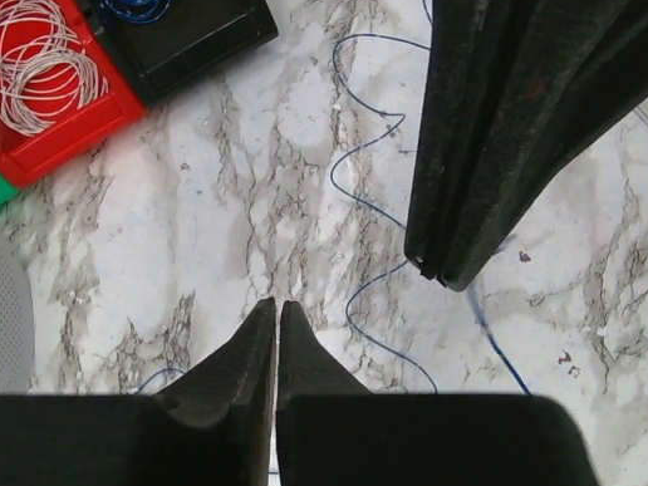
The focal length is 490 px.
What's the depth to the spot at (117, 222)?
40.0 cm
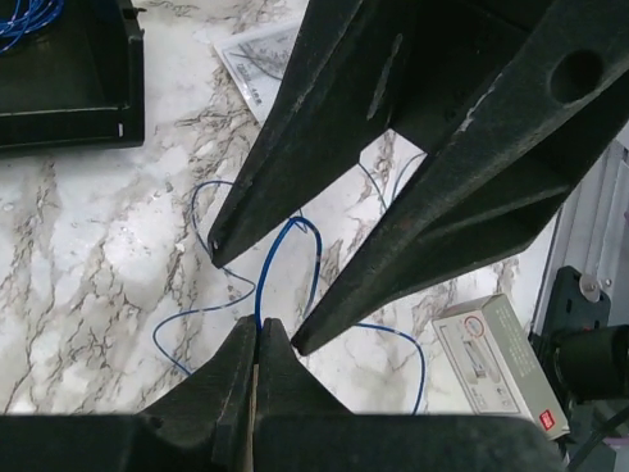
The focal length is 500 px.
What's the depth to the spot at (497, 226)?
14.9 cm
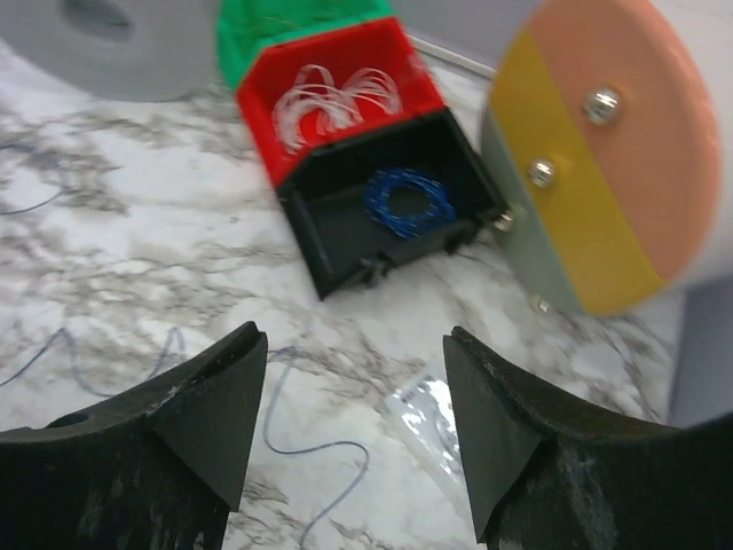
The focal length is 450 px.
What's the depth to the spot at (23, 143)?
45.6 cm
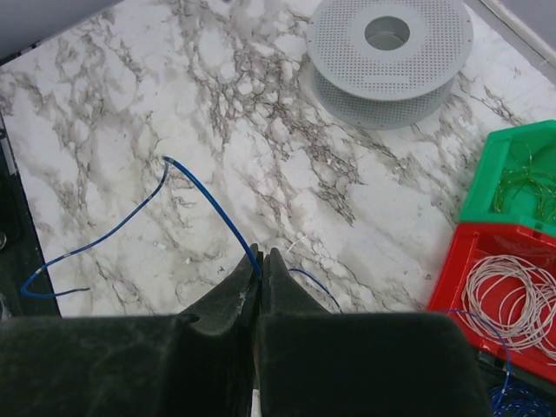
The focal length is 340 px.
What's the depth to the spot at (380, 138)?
44.8 cm
